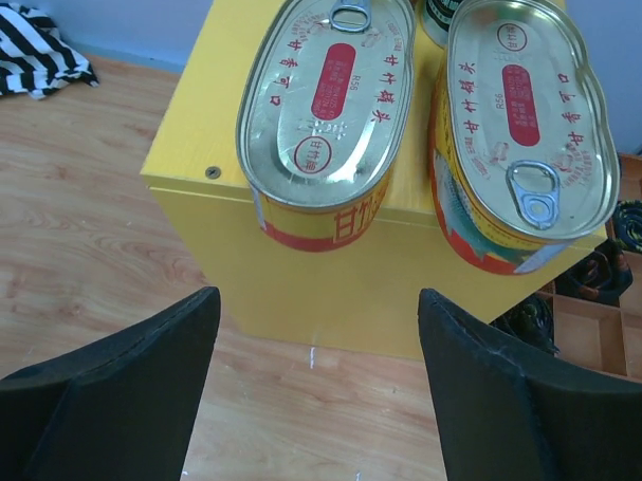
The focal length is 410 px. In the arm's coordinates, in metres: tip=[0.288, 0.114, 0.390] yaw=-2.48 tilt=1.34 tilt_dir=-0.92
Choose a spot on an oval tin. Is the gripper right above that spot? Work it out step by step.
Oval tin: pixel (323, 114)
Going straight down, the gripper lands at: (313, 408)
Offset right in the picture ≈ 0.000 m
Offset up in the picture ≈ 0.077 m
Picture right, in the arm's axes = (cos(yaw), sin(yaw)) = (cos(-2.48), sin(-2.48)) = (-0.789, -0.614)
Picture up, in the arm's axes = (-sin(yaw), cos(yaw)) = (0.614, -0.789)
Move = offset right × picture right + offset up × picture up = 0.000 × (-0.789, -0.614) + 0.077 × (0.614, -0.789) = (0.047, -0.061) m
Goal = tip + move = (0.288, 0.114) + (0.047, -0.061) = (0.335, 0.053) m
Distance to move = √(0.047² + (-0.061)²) = 0.077 m
Lined up (within 0.02 m)? 0.077 ≥ 0.02, so no
